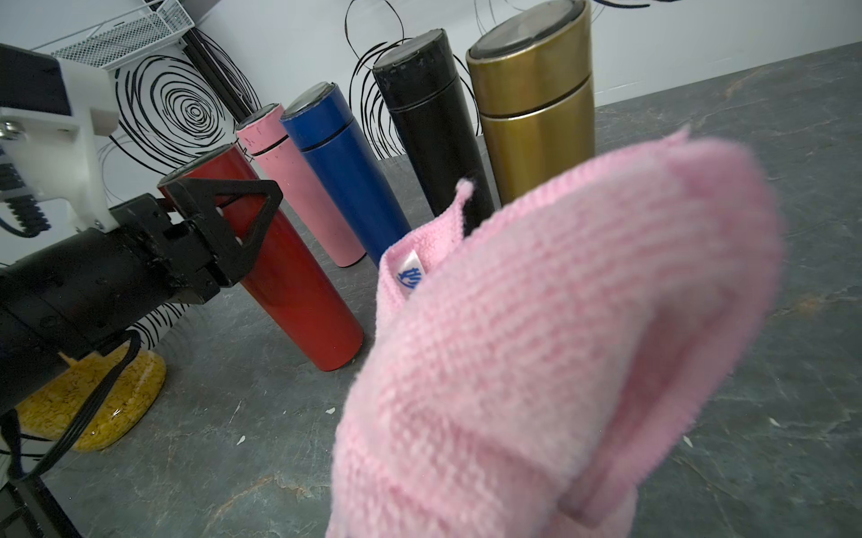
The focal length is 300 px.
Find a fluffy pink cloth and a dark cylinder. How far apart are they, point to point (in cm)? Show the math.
Fluffy pink cloth: at (519, 340), depth ~ 4.6 cm
Dark cylinder: at (417, 77), depth ~ 22.1 cm
Offset across the image ~ 14.2 cm
Depth offset = 22.1 - 4.6 = 17.5 cm
Total distance = sqrt(offset across the image**2 + depth offset**2) = sqrt(14.2**2 + 17.5**2) = 22.5 cm
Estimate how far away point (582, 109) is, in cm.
16.2
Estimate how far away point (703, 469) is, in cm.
18.5
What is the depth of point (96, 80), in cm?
17.3
